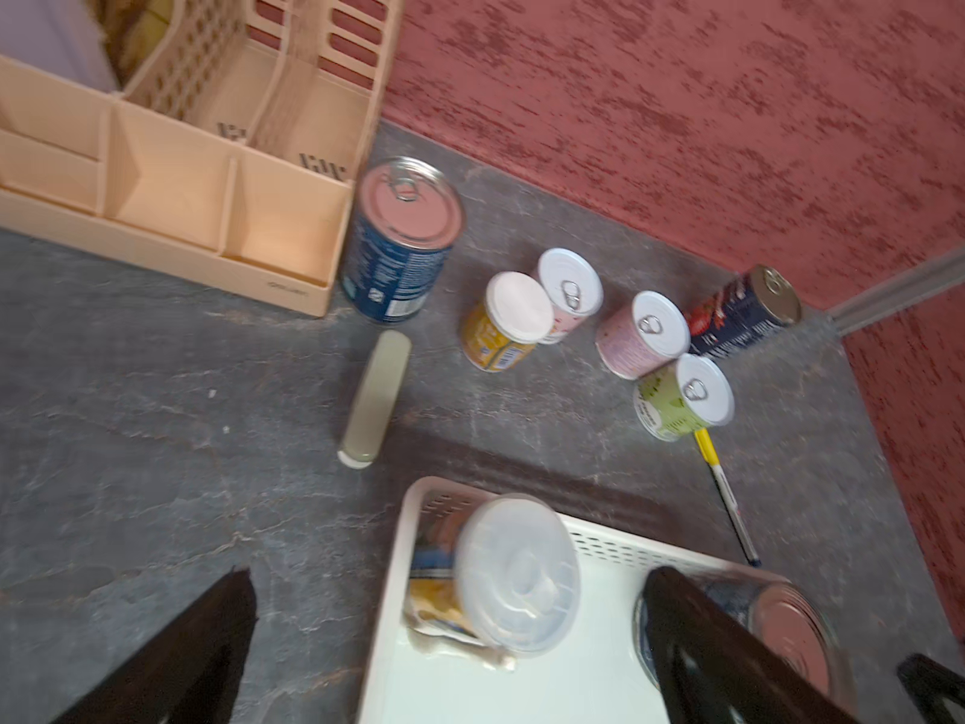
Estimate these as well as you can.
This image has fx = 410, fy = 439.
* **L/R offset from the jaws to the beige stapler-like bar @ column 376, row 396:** left: 5.7cm
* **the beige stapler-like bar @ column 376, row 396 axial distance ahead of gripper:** 20.7cm
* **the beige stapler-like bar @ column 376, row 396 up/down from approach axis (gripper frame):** down: 7.8cm
